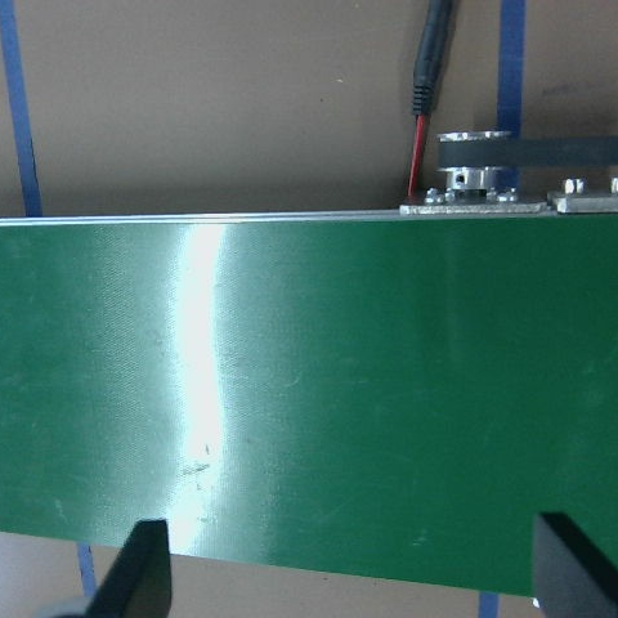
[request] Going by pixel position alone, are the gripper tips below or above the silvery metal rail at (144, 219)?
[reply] below
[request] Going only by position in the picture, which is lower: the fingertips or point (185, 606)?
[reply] point (185, 606)
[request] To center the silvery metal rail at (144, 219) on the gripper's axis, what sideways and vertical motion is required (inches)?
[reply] left by 2.9 and up by 3.4
